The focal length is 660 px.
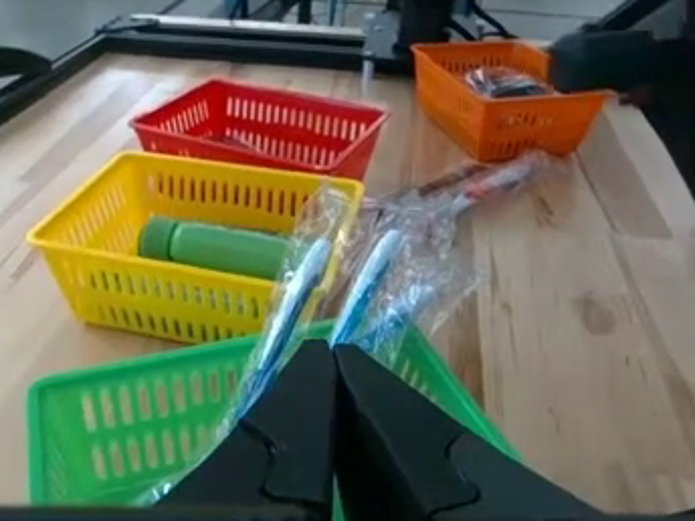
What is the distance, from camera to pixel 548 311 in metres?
0.401

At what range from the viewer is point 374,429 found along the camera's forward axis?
2.95 inches

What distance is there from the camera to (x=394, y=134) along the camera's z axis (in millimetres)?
619

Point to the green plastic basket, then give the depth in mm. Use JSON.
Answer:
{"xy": [110, 431], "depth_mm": 251}

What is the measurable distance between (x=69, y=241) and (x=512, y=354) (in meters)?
0.251

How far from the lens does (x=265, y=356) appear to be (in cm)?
26.0

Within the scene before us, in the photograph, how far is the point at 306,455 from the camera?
6.7 cm

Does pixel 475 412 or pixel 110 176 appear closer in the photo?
pixel 475 412

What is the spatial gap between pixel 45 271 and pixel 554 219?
0.357 metres

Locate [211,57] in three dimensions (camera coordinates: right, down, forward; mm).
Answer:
(-166, -246, 782)

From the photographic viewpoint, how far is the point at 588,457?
31.2 cm

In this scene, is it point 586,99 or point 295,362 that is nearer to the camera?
point 295,362

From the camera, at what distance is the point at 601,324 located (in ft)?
1.297

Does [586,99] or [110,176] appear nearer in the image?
[110,176]

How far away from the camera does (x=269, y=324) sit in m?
0.267

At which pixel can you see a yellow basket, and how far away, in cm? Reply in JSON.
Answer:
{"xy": [192, 247], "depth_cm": 34.4}

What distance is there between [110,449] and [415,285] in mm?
143

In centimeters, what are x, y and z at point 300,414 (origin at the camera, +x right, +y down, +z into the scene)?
(-0.6, 1.8, 7.7)

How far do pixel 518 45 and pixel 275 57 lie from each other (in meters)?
0.277
